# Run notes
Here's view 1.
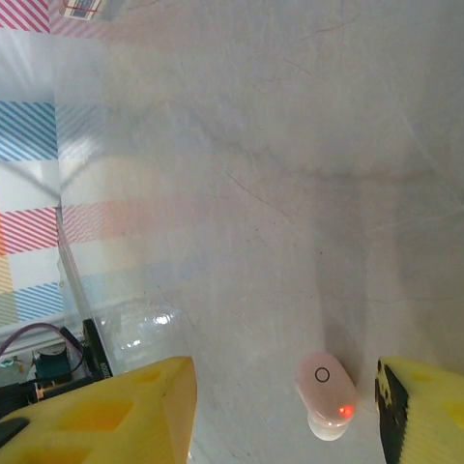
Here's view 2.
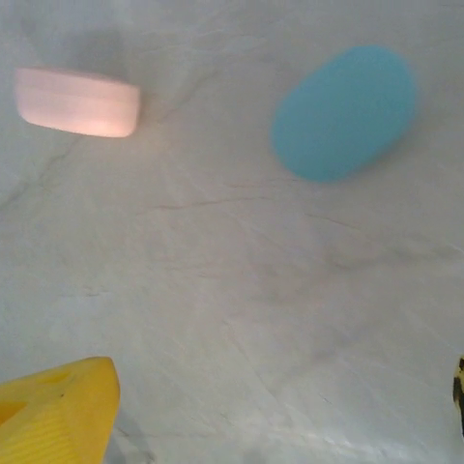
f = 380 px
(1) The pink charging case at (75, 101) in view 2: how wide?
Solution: 1.0 inches
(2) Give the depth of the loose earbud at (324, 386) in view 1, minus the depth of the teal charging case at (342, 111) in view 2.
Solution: -1.5 inches
